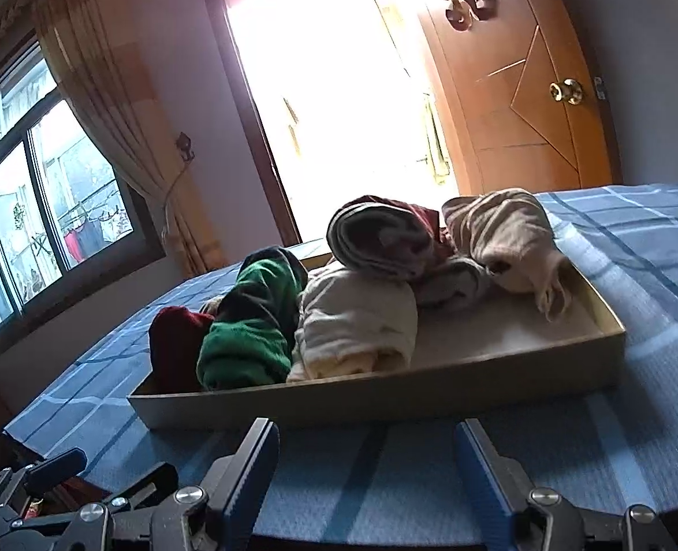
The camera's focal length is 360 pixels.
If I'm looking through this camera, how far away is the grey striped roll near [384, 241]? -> 190 mm
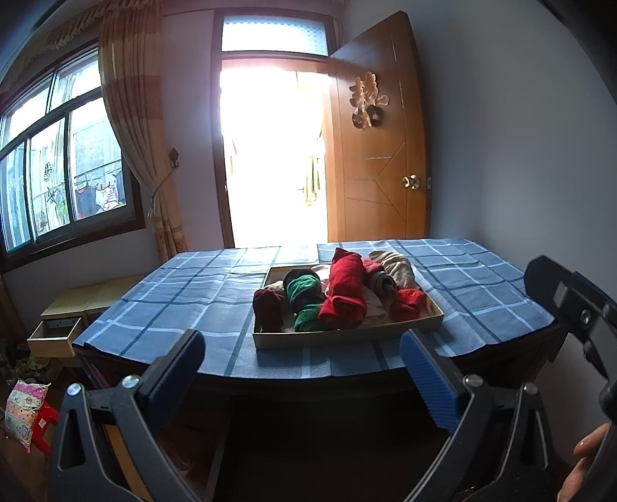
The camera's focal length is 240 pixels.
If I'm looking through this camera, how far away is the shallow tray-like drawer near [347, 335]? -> 333 mm
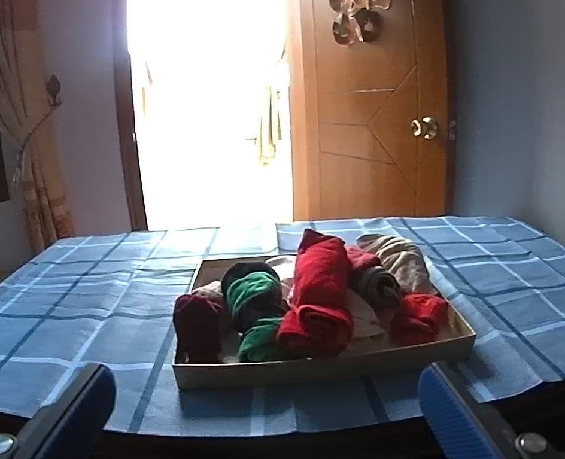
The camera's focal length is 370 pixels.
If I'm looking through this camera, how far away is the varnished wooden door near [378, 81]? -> 1138 mm
